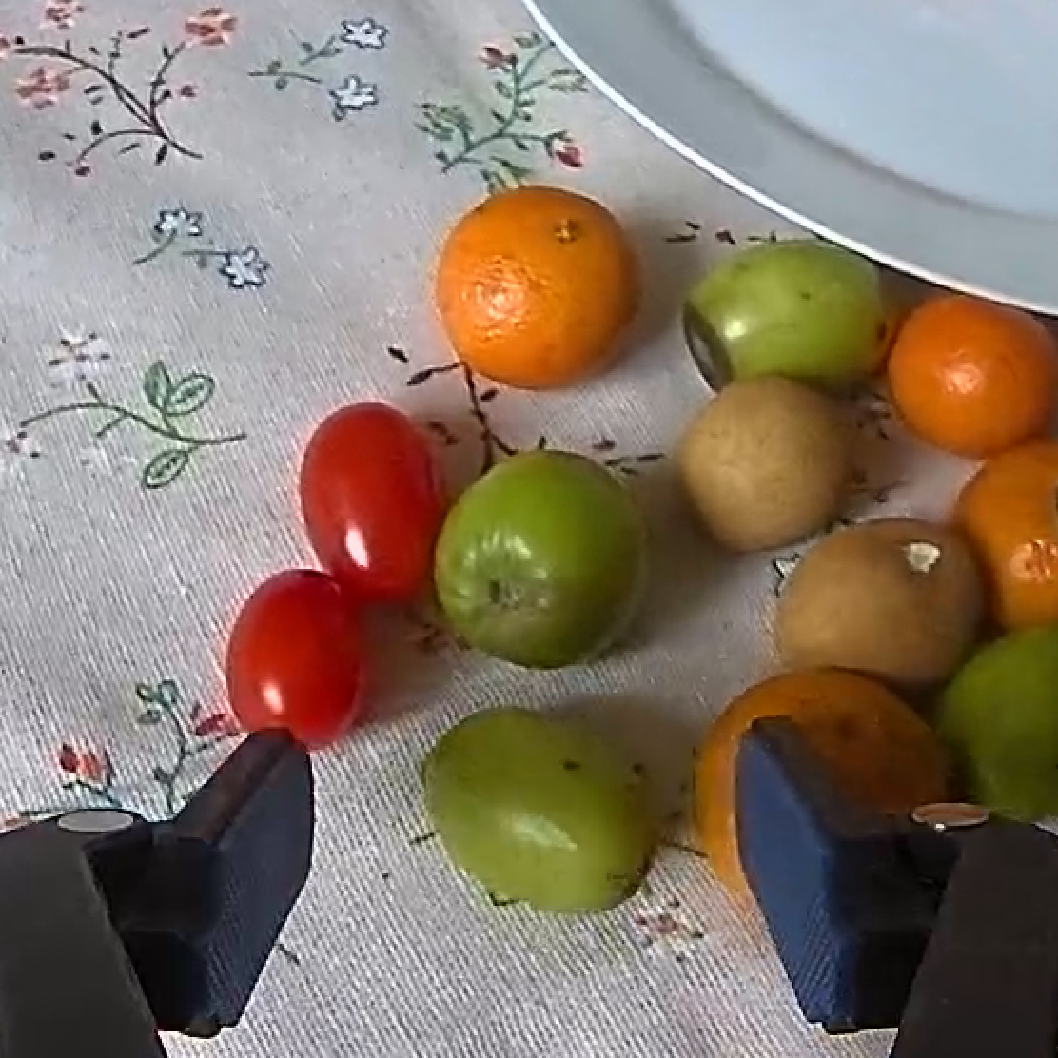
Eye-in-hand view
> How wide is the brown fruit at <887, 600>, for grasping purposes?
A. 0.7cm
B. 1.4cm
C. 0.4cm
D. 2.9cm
D
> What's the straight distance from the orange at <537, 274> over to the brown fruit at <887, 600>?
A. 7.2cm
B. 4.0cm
A
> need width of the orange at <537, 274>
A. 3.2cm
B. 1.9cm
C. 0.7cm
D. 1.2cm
A
